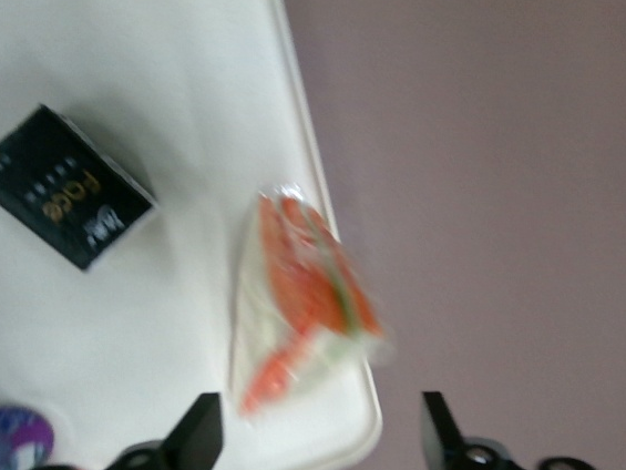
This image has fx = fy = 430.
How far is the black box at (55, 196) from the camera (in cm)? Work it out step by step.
Real size ≈ 5.4 cm
Edge pixels: (27, 228), (96, 151)
Size in pixels = √((96 − 27)² + (228 − 151)²) = 103 px
Depth = focal length × real size / size in pixels = 430 × 5.4 / 103 = 22.5 cm
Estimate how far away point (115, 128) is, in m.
0.247
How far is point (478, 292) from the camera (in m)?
0.332
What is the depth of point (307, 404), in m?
0.314
